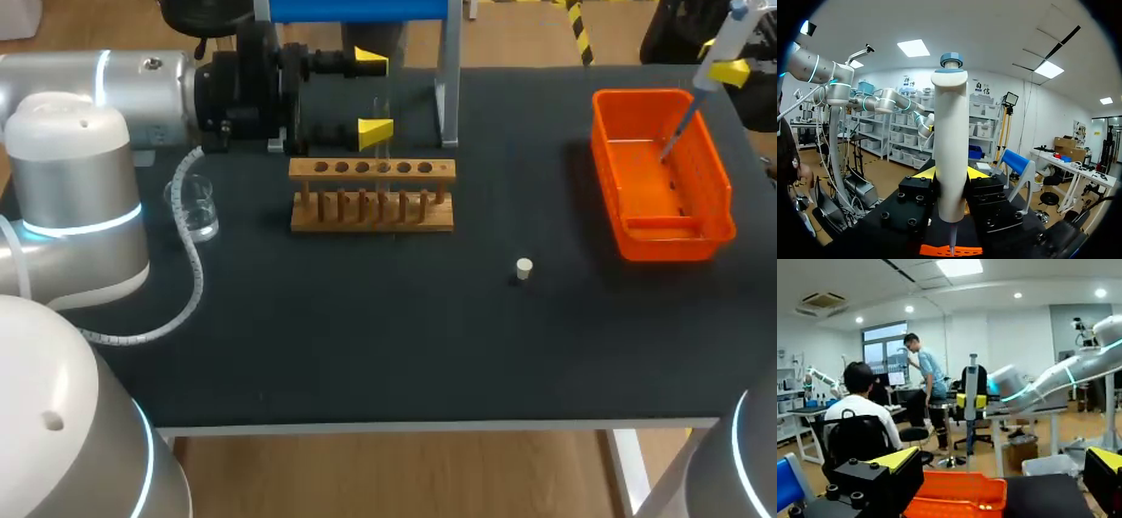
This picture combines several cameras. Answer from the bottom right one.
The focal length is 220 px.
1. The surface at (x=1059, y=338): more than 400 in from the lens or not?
No
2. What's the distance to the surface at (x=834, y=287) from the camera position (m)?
3.114 m
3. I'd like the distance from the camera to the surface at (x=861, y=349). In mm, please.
6343 mm
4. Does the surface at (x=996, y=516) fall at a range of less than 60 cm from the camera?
Yes
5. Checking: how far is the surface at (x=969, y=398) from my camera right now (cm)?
48.7 cm
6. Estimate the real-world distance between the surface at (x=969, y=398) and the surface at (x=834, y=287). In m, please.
3.694 m
